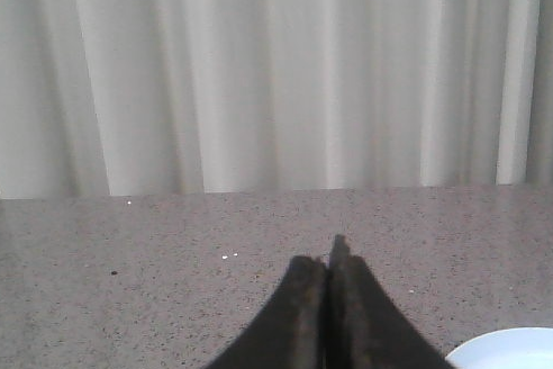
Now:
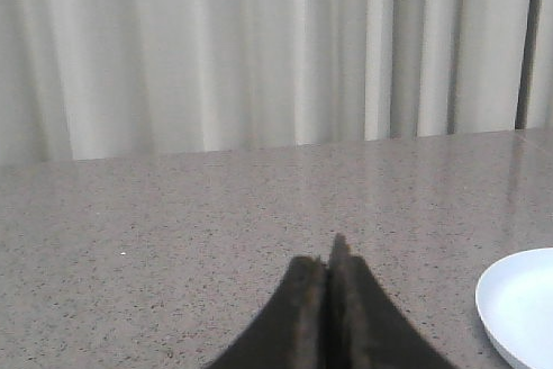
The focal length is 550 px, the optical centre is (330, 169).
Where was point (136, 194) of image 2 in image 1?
[261, 237]
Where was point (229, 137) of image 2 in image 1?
[352, 176]
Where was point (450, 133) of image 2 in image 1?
out of view
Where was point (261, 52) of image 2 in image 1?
[389, 90]
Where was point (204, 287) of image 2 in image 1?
hidden
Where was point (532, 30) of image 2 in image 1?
out of view
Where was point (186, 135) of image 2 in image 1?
[309, 173]
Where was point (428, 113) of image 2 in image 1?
out of view
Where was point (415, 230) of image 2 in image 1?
out of view
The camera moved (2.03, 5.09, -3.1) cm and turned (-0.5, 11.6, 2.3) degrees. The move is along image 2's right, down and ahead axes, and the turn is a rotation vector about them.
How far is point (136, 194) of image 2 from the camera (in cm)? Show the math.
In image 1: (261, 237)
Lens distortion: small
Corrected for the turn = (261, 237) rotated by (0.5, -11.6, -2.3) degrees = (146, 240)
Disparity in y = 240 - 194 = 46 px
Pixels from centre = 240 - 169 = 71 px
Depth = (focal length · move down - pixels from centre · move ahead) / disparity = (550 · 5.09 - 71 · (-3.1)) / 46 = (2799.5 - (-220.1)) / 46 = 3019.6 / 46 = 65.6 cm
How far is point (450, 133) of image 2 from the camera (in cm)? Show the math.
In image 1: out of view, so can't triangulate
Depth ≈ 87.3 cm
